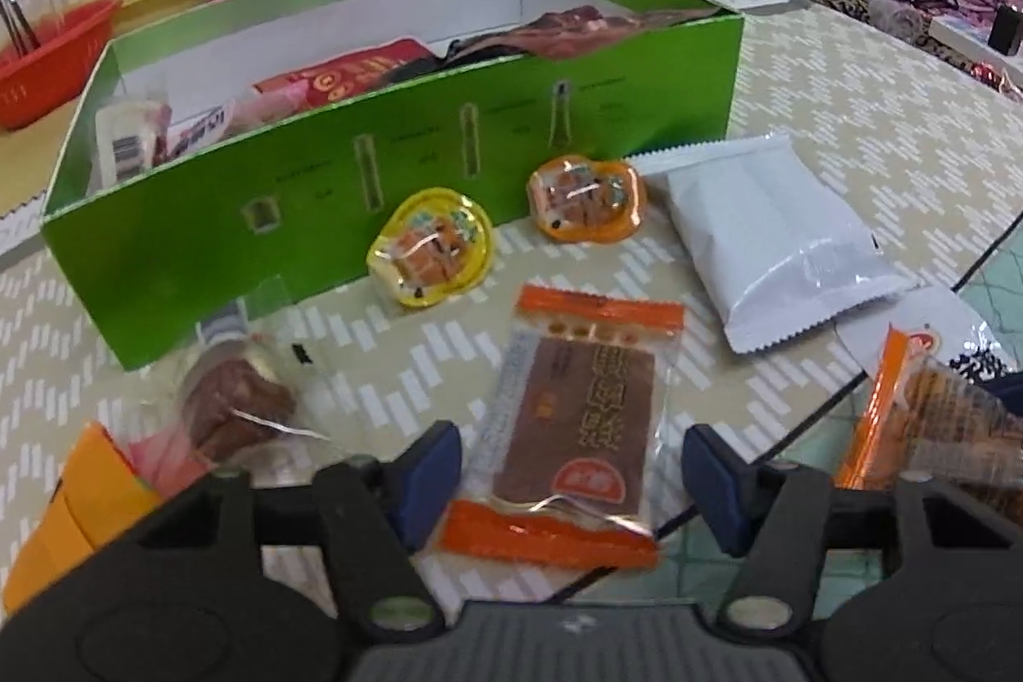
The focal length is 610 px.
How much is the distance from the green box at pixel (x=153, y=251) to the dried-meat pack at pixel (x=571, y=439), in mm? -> Just about 143mm.
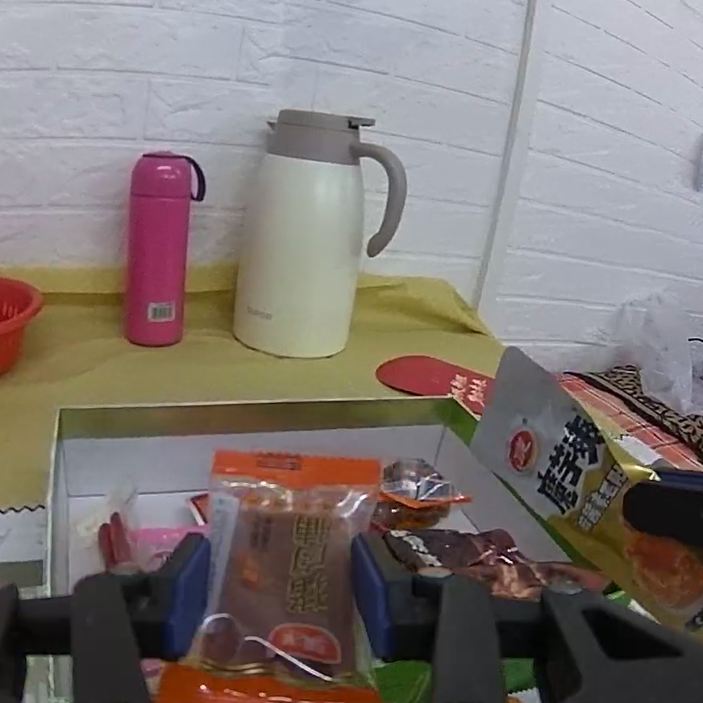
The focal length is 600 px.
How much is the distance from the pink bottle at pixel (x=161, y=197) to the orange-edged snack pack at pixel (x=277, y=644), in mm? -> Just about 512mm.
